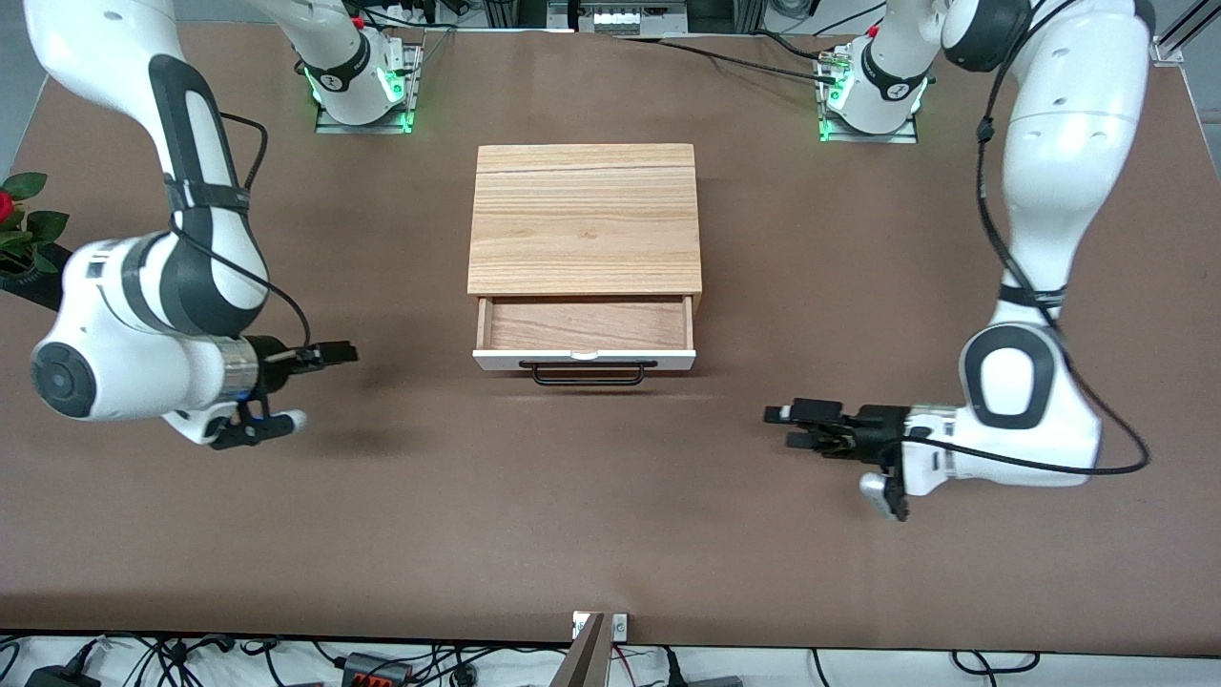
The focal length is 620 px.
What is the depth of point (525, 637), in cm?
96.4
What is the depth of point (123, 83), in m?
0.55
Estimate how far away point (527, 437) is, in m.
1.07
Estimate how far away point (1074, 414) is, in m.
0.63
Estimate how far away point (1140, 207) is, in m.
1.21
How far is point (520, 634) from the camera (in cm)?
96.5
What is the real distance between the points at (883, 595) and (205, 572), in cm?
107.8
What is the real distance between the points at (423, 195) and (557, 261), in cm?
44.2
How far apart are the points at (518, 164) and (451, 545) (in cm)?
62.0
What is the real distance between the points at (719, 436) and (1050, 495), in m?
0.55
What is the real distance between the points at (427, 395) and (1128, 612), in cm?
118.4
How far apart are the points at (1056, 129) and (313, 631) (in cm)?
117.0
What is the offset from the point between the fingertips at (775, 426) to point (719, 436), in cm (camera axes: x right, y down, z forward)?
-3.8, 4.5, 21.4
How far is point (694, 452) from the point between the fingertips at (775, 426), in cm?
23.3
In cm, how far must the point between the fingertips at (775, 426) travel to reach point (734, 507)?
23.7
